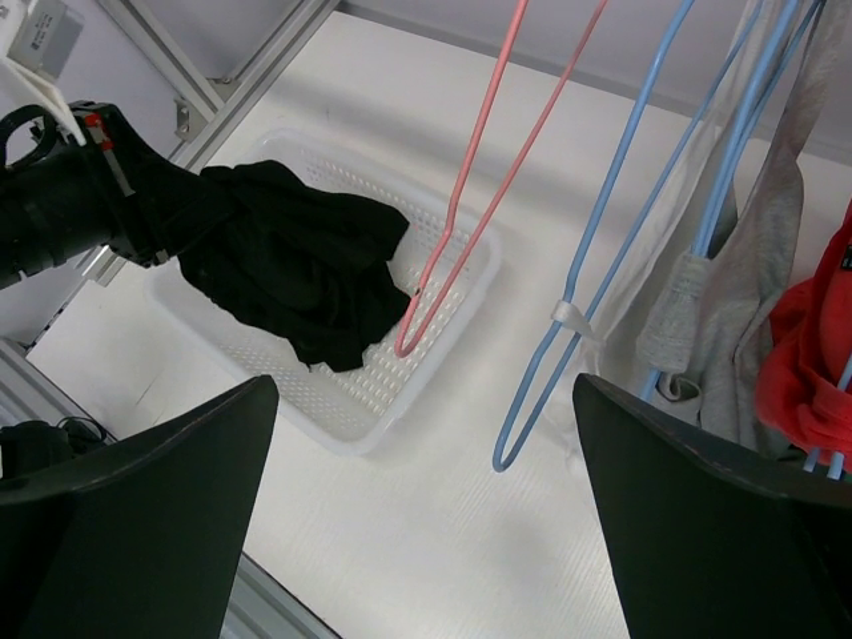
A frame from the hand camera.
Measured left/right from the fingertips, the black garment located at (294, 265) sits eleven centimetres left.
Moving straight along its axis, the tool tip reaches the level of the black garment located at (294, 265) after twenty-five centimetres.
Along where the gripper points, the separation between its tips and the grey cloth located at (750, 272) is nineteen centimetres.
Laterally, the grey cloth located at (750, 272) lies away from the gripper tips by twenty-four centimetres right.
